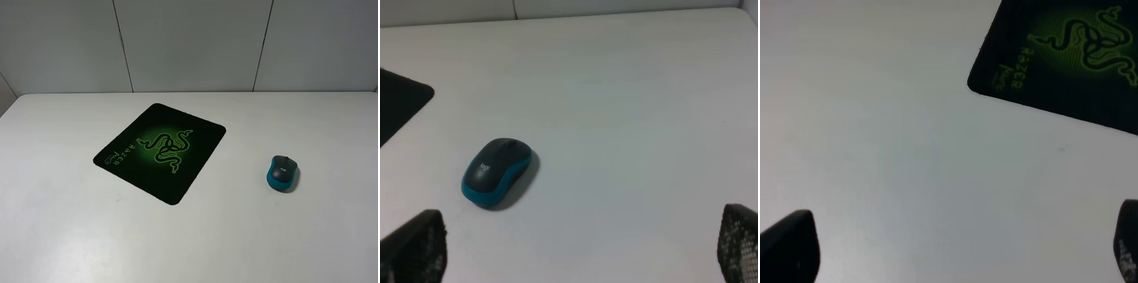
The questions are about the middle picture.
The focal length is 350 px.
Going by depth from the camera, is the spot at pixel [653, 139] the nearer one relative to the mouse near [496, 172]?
no

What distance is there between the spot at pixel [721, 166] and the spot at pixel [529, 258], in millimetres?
257 millimetres

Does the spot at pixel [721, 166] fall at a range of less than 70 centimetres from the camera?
yes

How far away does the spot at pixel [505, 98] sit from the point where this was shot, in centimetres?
55.7 centimetres

